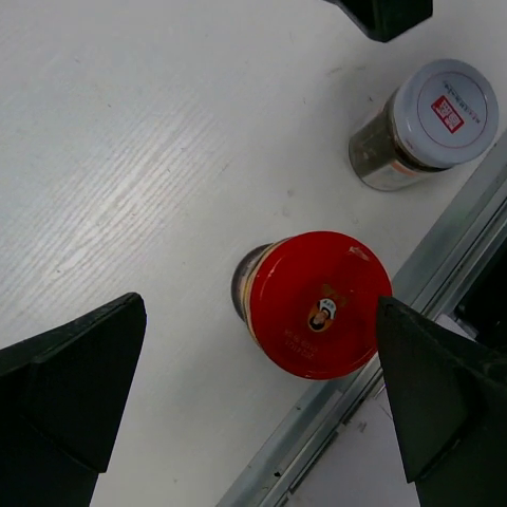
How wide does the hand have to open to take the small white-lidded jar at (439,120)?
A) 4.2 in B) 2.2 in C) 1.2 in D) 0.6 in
B
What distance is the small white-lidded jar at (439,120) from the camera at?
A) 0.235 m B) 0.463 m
A
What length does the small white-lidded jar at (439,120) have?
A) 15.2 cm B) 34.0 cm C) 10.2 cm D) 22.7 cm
C
